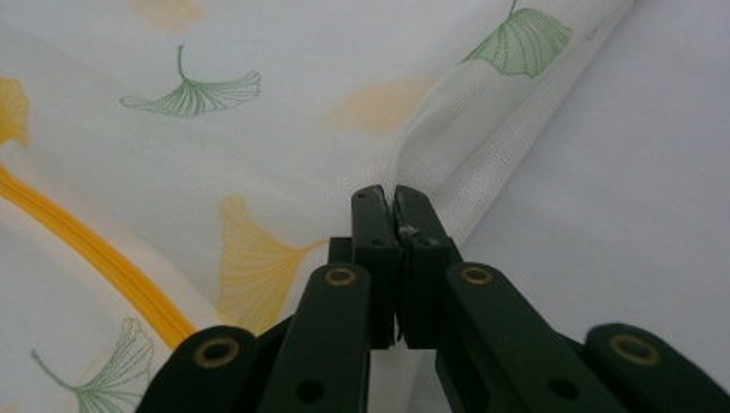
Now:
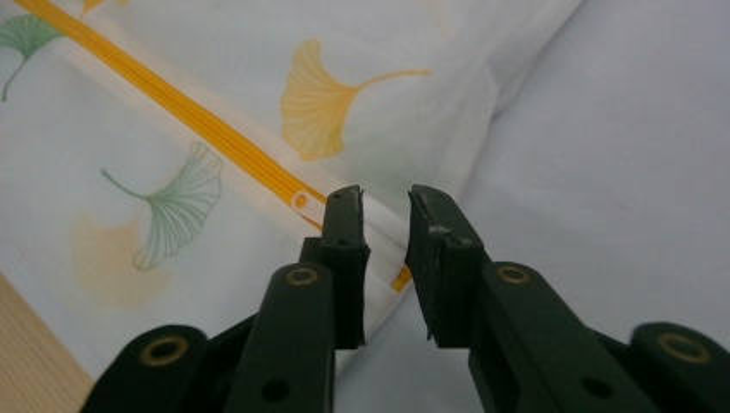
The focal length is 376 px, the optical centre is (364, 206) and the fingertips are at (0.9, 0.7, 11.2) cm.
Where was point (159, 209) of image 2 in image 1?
[86, 406]
